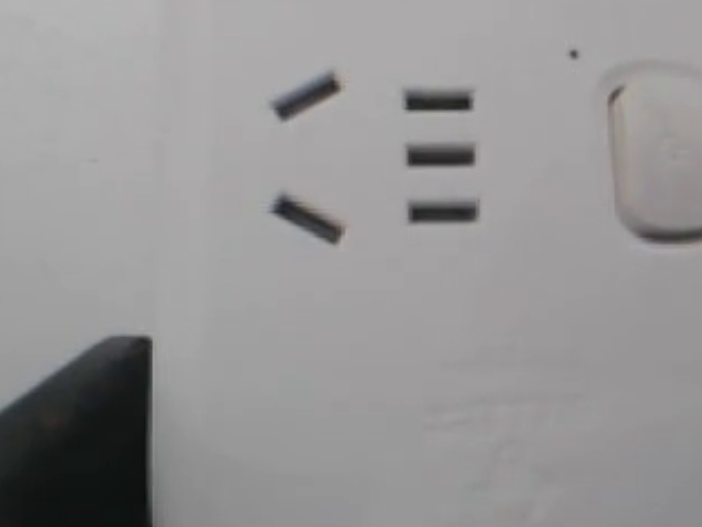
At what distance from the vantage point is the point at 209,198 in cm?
11.9

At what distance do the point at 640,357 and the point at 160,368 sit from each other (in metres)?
0.050

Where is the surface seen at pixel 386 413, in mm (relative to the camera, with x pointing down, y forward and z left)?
(15, 113, -4)

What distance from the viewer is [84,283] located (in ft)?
0.470

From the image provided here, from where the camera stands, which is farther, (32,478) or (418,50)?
(418,50)

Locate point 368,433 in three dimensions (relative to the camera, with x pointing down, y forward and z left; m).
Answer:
(0.017, 0.113, -0.002)

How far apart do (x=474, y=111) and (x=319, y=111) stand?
1.7 centimetres

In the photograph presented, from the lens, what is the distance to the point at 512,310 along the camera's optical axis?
0.380 ft

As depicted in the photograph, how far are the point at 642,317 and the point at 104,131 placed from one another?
2.90 inches

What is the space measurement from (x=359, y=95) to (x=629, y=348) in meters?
0.040

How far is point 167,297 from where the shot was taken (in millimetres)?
118

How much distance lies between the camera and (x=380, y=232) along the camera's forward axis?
0.118 meters

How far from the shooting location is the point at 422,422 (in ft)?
0.371

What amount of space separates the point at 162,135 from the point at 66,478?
0.130 feet

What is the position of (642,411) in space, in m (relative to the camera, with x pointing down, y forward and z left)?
(0.015, 0.114, -0.030)

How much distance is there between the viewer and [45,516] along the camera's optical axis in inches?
3.88

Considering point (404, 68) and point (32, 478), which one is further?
point (404, 68)

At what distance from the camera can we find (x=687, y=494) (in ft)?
0.368

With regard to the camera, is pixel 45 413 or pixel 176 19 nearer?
pixel 45 413

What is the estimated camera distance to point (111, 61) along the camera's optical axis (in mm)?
149

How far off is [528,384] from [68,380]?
45mm
